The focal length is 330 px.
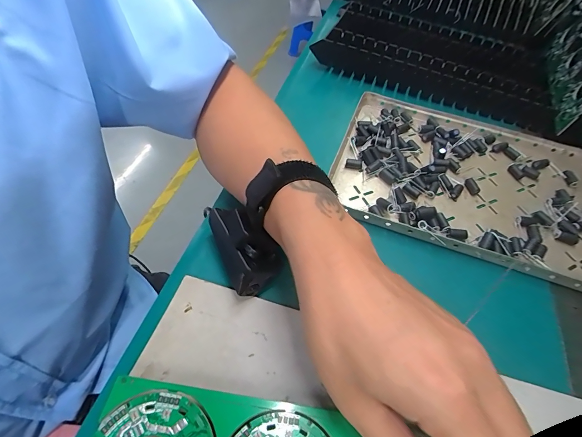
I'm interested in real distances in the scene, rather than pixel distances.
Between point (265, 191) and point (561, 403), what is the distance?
10.04 inches

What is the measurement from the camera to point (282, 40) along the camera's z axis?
6.181 ft

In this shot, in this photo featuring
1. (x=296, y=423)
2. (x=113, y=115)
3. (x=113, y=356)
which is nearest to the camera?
(x=296, y=423)

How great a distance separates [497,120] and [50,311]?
50.3 centimetres

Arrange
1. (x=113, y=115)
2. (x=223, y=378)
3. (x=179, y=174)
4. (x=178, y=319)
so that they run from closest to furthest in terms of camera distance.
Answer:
1. (x=223, y=378)
2. (x=178, y=319)
3. (x=113, y=115)
4. (x=179, y=174)

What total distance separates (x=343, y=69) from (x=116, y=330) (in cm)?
43.0

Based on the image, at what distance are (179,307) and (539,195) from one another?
358mm

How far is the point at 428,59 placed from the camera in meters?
0.42

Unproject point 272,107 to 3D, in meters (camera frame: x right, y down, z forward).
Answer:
(-0.015, -0.095, 0.283)

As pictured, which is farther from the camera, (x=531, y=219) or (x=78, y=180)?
(x=531, y=219)

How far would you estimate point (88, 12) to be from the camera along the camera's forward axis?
0.21 meters

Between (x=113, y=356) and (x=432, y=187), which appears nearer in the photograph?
(x=432, y=187)

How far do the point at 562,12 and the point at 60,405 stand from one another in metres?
0.77

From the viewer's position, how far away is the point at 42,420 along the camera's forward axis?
29.4 centimetres

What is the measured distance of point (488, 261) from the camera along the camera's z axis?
278mm

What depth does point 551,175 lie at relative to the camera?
0.34 meters

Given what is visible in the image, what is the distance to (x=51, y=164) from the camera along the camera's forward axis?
8.89 inches

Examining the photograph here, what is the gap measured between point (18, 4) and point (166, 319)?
206mm

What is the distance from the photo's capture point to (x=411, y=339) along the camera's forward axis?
0.484 ft

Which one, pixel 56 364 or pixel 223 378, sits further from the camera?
pixel 56 364

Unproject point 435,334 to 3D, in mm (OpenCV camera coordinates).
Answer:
(67, 53, 149)

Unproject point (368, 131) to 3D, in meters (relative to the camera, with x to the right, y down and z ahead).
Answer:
(0.086, -0.096, 0.359)

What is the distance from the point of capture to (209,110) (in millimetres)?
288
